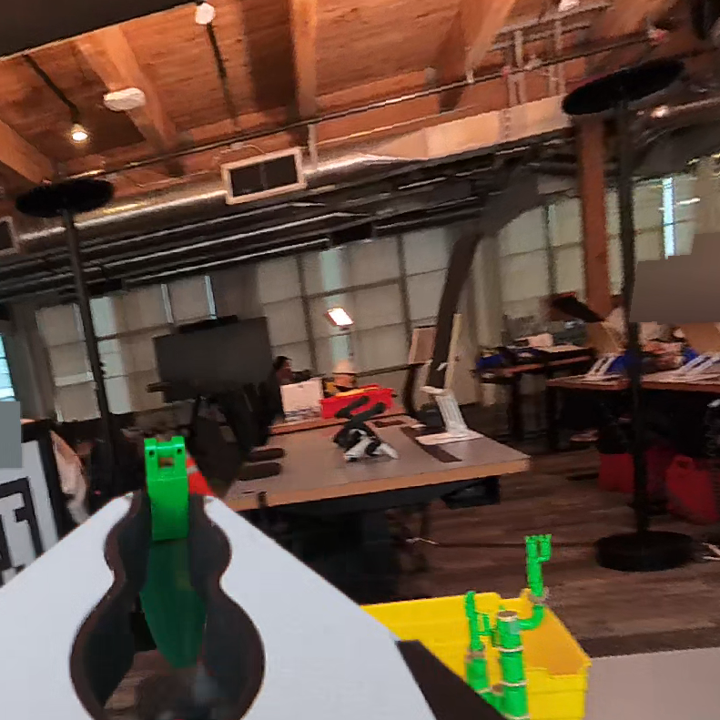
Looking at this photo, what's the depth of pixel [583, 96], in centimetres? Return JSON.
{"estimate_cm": 351}
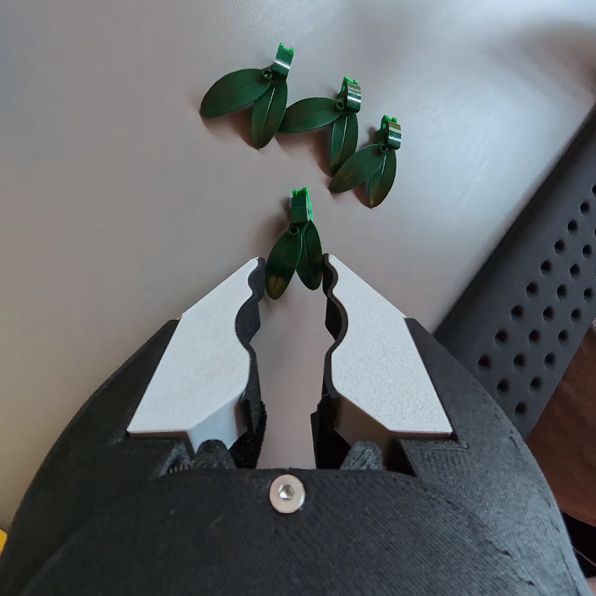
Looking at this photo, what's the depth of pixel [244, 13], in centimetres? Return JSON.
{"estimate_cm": 15}
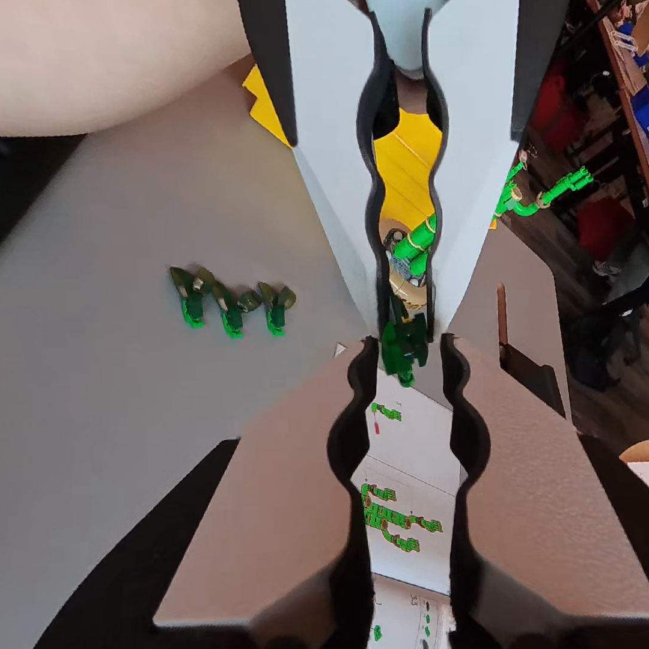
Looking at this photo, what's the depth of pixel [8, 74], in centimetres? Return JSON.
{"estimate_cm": 30}
